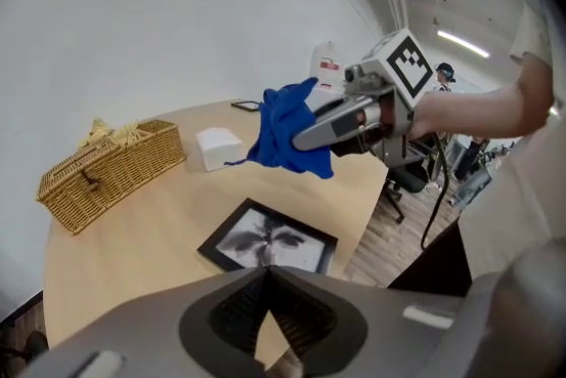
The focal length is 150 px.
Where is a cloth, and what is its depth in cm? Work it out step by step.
Pixel: (286, 115)
Endpoints: (280, 166), (292, 85)
Size in the image = sqrt((292 - 280)**2 + (166 - 85)**2) = 82 px
Real size ~ 9.3 cm
Depth = focal length * real size / size in the image = 150 * 9.3 / 82 = 17.0 cm
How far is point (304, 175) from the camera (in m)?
0.327
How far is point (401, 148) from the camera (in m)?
0.155
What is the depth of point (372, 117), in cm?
13.7
